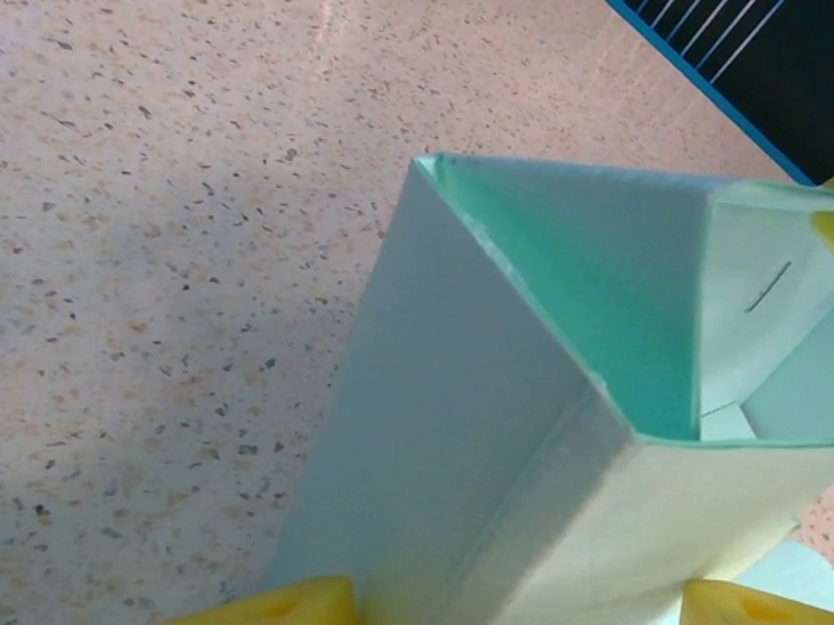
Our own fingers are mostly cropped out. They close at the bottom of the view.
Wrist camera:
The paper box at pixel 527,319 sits 6.4 cm from the camera.
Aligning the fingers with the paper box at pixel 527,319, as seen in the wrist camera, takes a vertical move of 4.9 cm up.
